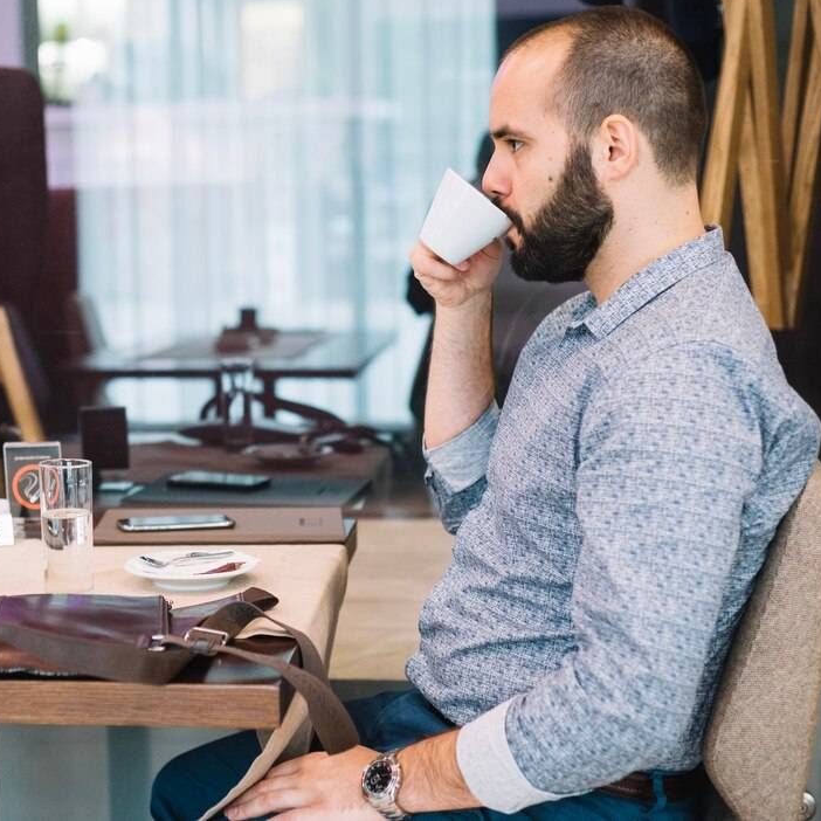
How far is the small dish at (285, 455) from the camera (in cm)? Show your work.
Opposite edges: (243, 454), (327, 454)
True size: about 14.9 cm
Apparent size = 327 - 243 = 84 px
Focal length: about 2710 px
Distance from the camera = focal length * true size / apparent size = 2710 * 14.9 / 84 = 480.7 cm
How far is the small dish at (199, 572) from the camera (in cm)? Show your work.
Opposite edges: (126, 570), (256, 566)
True size: about 13.0 cm
Apparent size = sqrt((256 - 126)^2 + (570 - 566)^2) = 130 px
Distance from the camera = focal length * true size / apparent size = 2710 * 13.0 / 130 = 271.0 cm
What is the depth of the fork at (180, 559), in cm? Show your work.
Opposite edges: (140, 561), (234, 554)
True size: about 9.8 cm
Apparent size = sqrt((234 - 140)^2 + (561 - 554)^2) = 94 px
Distance from the camera = focal length * true size / apparent size = 2710 * 9.8 / 94 = 282.5 cm
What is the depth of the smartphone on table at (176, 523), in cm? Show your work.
Opposite edges: (117, 525), (234, 521)
True size: about 13.1 cm
Apparent size = sqrt((234 - 117)^2 + (525 - 521)^2) = 117 px
Distance from the camera = focal length * true size / apparent size = 2710 * 13.1 / 117 = 303.4 cm
